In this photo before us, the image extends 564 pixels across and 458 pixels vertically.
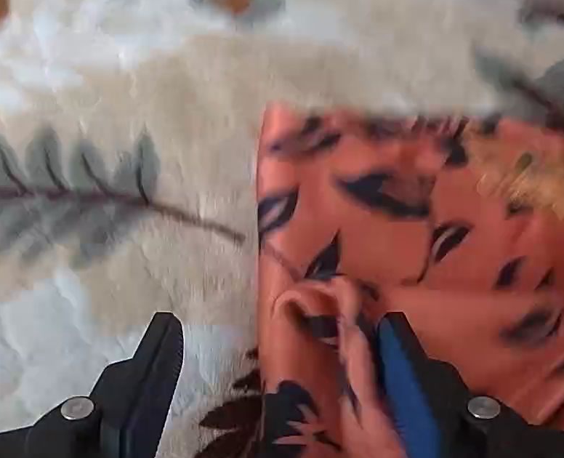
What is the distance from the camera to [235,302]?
14.9 centimetres

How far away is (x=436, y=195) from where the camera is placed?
0.16 metres

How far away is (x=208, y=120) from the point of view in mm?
176

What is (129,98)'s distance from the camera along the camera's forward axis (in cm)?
17.1

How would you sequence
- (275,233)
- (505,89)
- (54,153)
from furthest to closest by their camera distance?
(505,89)
(54,153)
(275,233)

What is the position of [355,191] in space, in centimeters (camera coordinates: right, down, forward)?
(2.4, -1.2, 14.4)

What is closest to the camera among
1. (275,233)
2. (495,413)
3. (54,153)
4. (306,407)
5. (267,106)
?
(495,413)

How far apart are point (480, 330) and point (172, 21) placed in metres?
0.19

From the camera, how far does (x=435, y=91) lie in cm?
22.3

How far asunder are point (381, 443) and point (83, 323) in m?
0.10

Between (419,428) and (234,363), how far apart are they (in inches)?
2.91

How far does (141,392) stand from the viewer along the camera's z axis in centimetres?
8.0

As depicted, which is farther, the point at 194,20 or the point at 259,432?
the point at 194,20

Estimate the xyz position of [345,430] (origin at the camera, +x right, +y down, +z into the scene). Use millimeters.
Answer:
(17, 54, 110)

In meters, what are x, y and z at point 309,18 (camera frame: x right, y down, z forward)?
(0.016, -0.114, 0.224)

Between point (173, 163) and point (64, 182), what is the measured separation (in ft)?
0.14

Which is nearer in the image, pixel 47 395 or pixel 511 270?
pixel 47 395

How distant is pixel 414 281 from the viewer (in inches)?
5.31

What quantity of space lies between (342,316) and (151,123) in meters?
0.11

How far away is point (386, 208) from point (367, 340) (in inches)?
1.93

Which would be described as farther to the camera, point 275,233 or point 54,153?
point 54,153

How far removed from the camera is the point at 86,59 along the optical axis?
0.17 m

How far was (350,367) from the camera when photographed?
113 mm
